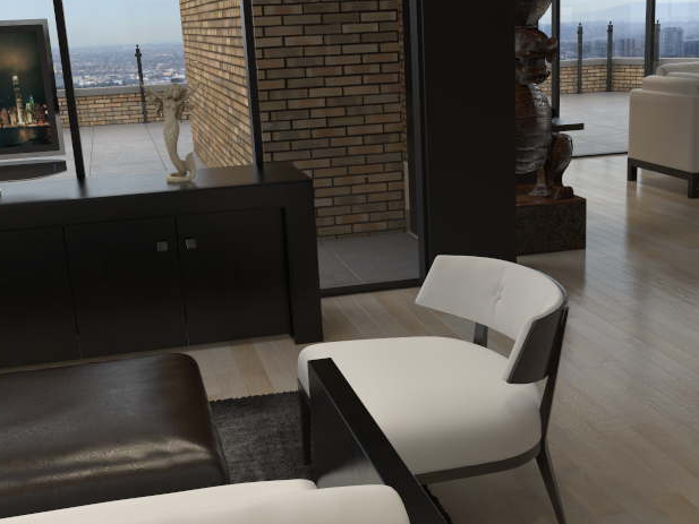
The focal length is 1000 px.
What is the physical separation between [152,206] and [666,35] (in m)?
7.03

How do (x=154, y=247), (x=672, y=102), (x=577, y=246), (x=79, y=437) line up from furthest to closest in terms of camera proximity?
(x=672, y=102)
(x=577, y=246)
(x=154, y=247)
(x=79, y=437)

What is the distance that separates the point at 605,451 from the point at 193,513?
223 centimetres

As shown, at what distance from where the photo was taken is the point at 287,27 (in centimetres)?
497

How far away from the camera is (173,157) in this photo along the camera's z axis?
4.43 metres

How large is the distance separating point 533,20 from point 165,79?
2.26m

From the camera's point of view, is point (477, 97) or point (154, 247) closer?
point (154, 247)

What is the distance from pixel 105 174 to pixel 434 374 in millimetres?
2709

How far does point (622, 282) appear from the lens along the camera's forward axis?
523 cm

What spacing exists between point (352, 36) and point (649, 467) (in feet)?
9.19

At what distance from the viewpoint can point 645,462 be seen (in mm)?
3123

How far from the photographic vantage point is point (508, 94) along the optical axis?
17.0 feet

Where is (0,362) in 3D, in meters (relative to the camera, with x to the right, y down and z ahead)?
(-1.48, 0.43, 4.30)

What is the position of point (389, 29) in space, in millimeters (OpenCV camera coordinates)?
(201, -1160, 5084)

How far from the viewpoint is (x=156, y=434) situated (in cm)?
239

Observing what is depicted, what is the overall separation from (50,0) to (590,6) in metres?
6.14

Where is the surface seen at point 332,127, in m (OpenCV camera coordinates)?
(-0.08, -0.68, 5.12)

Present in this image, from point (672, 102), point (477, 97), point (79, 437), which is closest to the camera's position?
point (79, 437)

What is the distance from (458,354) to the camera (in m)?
2.89

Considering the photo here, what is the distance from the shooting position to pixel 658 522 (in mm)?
2747

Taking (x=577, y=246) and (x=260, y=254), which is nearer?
(x=260, y=254)

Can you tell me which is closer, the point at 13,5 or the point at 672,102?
the point at 13,5

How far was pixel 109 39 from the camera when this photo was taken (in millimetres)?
4793
